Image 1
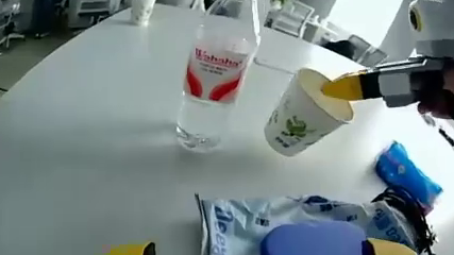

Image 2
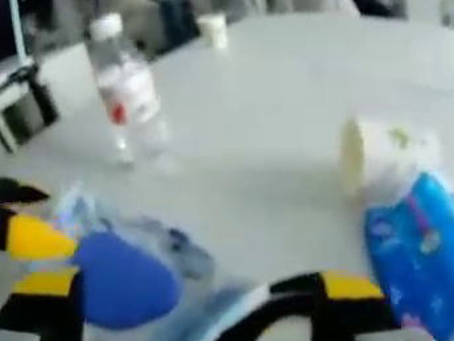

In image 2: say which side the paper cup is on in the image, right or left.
right
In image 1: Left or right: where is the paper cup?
right
